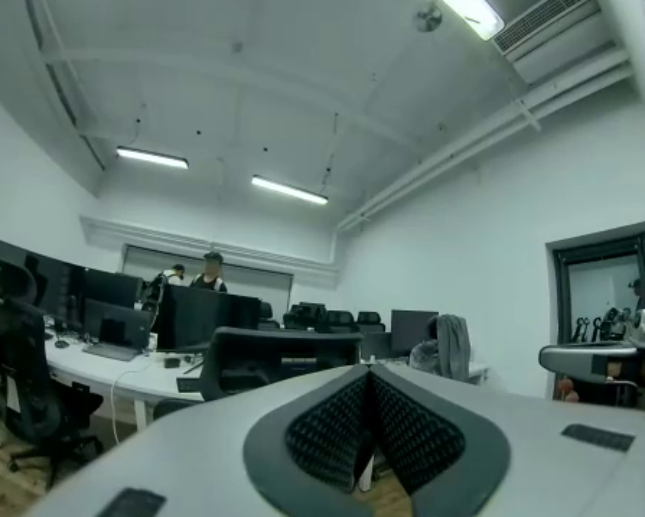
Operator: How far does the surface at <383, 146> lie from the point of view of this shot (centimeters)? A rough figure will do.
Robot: 282
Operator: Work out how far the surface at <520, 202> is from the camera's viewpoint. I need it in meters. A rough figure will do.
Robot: 1.47
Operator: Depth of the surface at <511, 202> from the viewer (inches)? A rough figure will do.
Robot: 61
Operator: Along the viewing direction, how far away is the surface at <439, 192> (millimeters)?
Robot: 2525
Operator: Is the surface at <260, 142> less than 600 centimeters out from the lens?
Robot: yep
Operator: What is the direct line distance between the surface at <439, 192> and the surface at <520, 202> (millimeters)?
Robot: 1149
